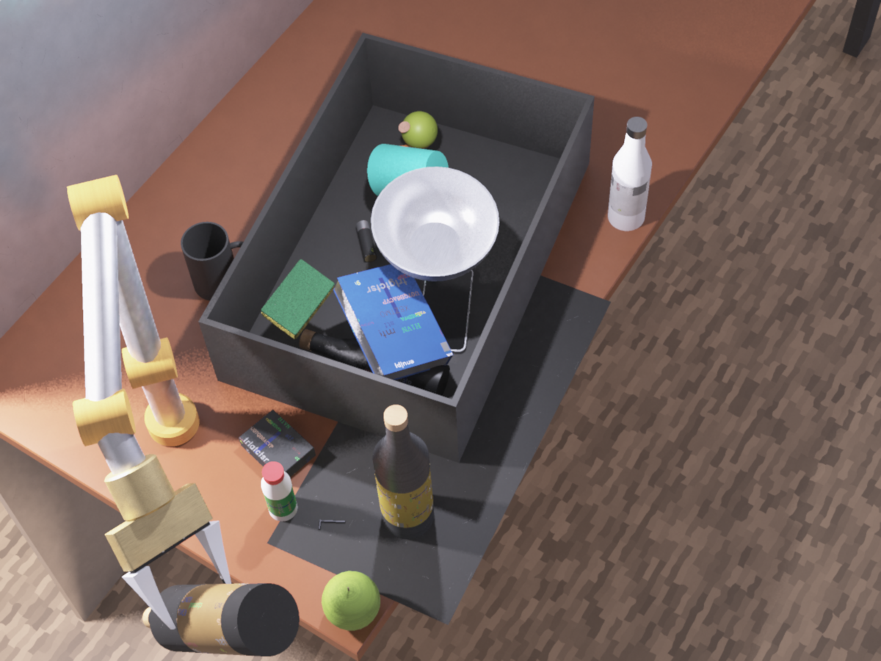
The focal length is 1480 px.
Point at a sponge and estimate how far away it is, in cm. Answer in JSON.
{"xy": [297, 299], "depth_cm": 218.8}
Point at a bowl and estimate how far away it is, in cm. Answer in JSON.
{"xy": [434, 223], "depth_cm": 229.3}
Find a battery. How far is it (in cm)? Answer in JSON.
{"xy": [366, 241], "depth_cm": 238.6}
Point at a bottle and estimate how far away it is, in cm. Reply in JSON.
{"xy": [227, 619], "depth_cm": 179.5}
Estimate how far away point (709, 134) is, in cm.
250.9
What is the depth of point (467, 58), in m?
2.620
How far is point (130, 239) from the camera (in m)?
2.434
